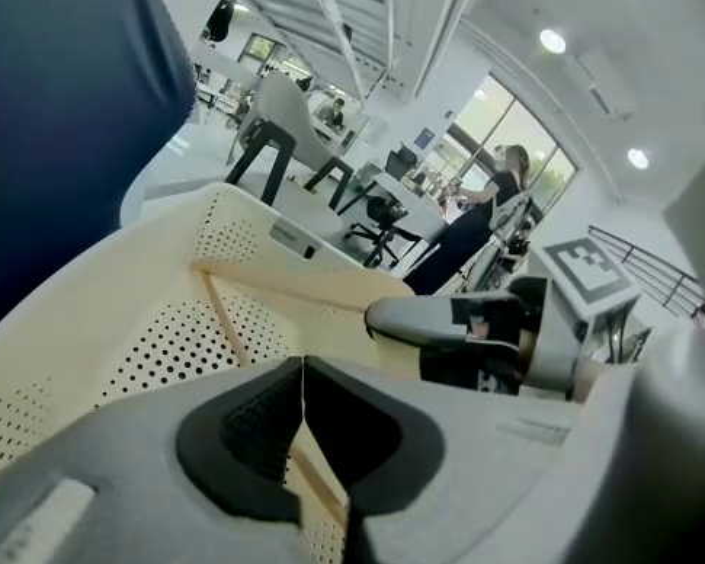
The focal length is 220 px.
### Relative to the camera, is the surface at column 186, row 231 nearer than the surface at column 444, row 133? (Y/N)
Y

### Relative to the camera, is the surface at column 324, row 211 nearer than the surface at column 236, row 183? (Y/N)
N

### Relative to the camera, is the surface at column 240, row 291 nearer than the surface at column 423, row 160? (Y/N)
Y

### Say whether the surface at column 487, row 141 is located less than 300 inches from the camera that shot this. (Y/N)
Y

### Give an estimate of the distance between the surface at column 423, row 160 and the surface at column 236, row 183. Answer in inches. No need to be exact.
211

